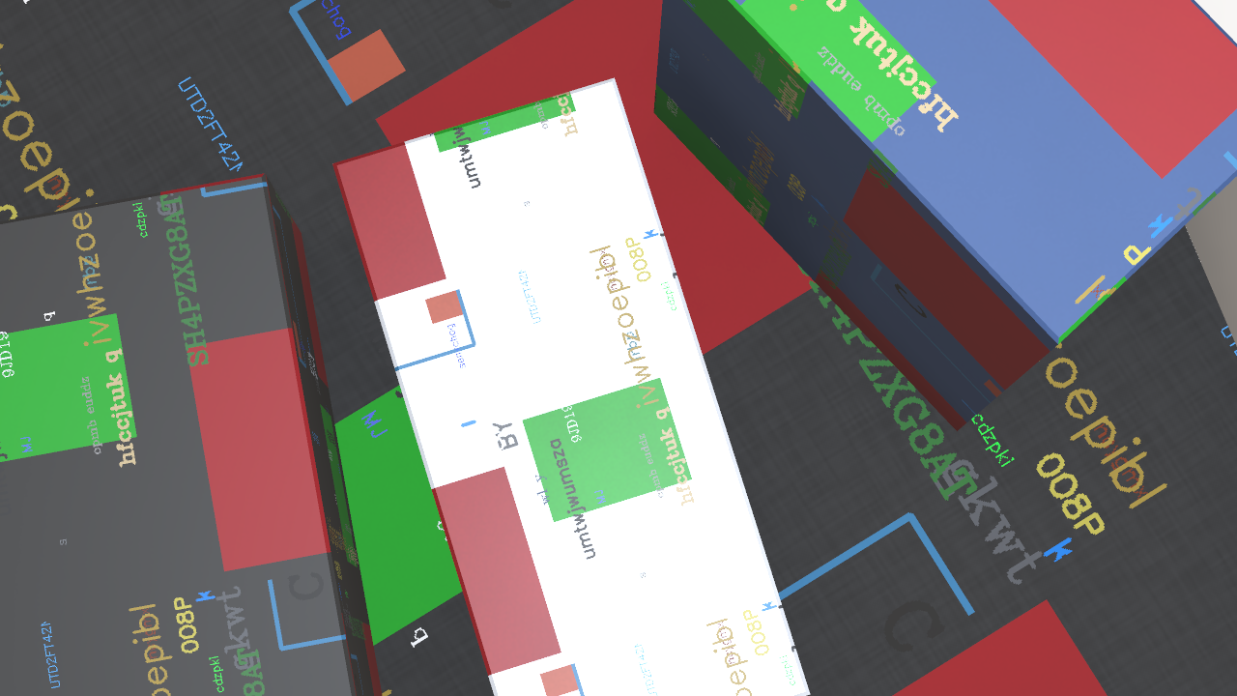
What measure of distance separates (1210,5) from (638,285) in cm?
17.0

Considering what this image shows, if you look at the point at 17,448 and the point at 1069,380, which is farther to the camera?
the point at 1069,380

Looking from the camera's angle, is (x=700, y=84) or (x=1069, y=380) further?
(x=1069, y=380)

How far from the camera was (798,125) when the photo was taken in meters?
0.567

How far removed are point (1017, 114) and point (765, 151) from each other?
0.297ft

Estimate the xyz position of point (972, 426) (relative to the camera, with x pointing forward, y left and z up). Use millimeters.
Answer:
(680, -81, -18)

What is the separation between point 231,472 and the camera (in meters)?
0.603

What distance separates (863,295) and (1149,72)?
12.6 centimetres

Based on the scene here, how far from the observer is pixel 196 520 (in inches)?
23.68

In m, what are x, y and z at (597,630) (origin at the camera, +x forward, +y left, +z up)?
(0.598, 0.004, -0.057)

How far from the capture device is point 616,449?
0.603m

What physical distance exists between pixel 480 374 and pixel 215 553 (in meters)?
0.064

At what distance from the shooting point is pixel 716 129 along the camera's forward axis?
63.9 cm

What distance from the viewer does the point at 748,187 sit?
2.168 ft

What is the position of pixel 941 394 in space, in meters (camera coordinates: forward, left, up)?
(0.660, -0.071, -0.010)

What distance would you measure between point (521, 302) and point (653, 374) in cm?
3.1

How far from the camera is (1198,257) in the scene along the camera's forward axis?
2.249 feet

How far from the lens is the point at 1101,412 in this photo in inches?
26.81

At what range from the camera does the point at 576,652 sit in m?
0.598

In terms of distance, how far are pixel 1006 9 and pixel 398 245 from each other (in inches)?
5.56
